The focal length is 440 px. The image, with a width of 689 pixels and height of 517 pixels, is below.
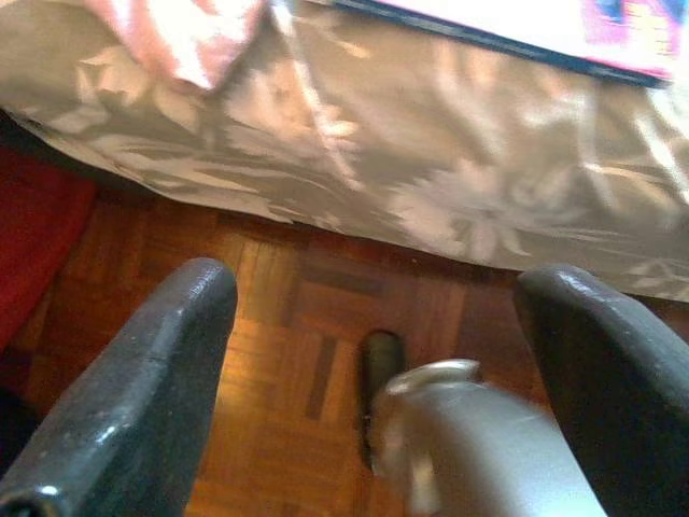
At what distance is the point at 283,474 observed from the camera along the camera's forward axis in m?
0.67

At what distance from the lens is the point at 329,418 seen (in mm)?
667

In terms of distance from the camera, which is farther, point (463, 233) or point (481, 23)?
point (463, 233)

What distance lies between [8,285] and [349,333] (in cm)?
48.2

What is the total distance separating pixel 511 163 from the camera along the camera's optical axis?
0.854ft

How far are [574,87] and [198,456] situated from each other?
26.1 cm

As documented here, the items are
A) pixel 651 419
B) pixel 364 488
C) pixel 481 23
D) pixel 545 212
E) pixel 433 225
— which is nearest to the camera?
pixel 651 419

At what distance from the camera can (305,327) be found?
679 mm

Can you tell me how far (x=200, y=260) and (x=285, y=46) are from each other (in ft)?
0.66

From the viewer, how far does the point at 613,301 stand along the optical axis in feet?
0.25

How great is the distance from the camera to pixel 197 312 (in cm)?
7.7

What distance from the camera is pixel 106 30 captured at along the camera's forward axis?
0.855 feet

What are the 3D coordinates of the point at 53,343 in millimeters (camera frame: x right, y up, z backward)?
(-467, -139, -692)

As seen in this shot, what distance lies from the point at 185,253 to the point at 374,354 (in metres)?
0.34

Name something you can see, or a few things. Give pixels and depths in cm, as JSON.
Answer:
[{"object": "brown wood floor", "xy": [291, 357], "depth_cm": 67.8}]

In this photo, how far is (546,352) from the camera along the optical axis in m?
0.09

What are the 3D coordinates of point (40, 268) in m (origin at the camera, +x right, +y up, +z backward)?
(-0.435, -0.017, -0.618)

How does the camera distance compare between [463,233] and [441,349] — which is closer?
[463,233]
